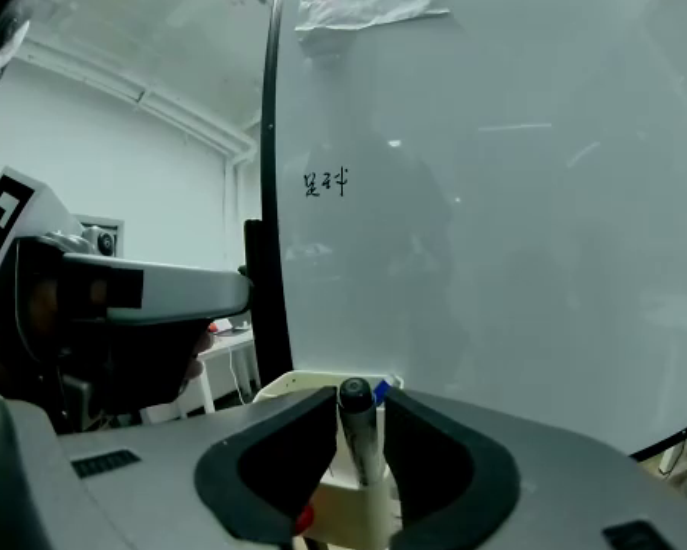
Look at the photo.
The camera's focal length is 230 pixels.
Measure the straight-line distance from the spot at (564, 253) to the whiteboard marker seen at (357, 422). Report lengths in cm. 20.9 cm.
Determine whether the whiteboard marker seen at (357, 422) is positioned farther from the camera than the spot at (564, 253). No.
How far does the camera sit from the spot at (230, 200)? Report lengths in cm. 256.6 cm.
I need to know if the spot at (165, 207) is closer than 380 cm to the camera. Yes.
